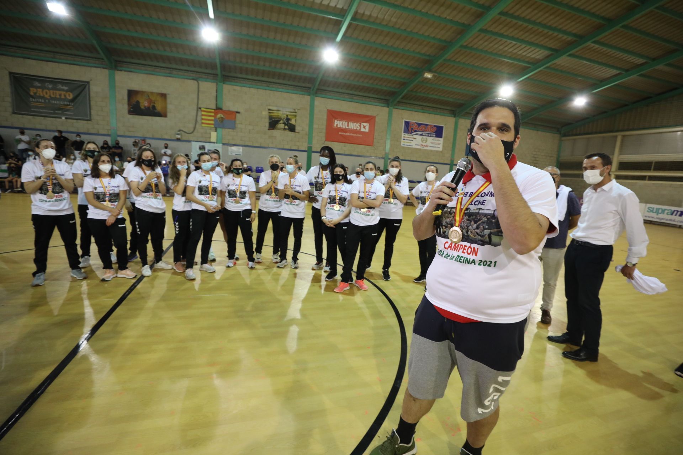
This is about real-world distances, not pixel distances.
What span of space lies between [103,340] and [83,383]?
62 centimetres

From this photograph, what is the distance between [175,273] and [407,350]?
11.5 ft

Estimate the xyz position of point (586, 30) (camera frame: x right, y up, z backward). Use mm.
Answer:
(9213, 7409, -11250)

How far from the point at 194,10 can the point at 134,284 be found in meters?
10.6

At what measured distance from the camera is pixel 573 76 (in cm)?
1402

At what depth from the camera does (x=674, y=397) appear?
8.05 ft

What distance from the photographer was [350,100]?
16.1 meters

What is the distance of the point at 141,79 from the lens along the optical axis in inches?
531

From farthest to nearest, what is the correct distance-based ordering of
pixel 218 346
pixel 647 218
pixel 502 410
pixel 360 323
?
pixel 647 218
pixel 360 323
pixel 218 346
pixel 502 410

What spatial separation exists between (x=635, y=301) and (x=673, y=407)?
2928 millimetres

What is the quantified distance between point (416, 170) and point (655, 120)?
12.6 metres

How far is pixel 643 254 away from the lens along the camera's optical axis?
2.55 meters

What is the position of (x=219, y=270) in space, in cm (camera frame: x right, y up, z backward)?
(-192, -67, -471)

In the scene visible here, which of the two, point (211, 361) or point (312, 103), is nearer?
point (211, 361)

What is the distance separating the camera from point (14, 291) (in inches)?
138

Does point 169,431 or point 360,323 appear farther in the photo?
point 360,323

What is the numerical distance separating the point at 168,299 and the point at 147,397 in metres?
1.72

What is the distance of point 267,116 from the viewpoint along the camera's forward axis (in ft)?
49.9

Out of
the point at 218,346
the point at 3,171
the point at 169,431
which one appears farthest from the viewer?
the point at 3,171

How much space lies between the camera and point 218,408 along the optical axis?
2.02m

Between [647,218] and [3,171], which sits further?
[647,218]

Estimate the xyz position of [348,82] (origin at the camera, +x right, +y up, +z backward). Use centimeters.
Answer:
(36, 726, -1496)

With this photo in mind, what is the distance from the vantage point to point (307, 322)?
3264mm
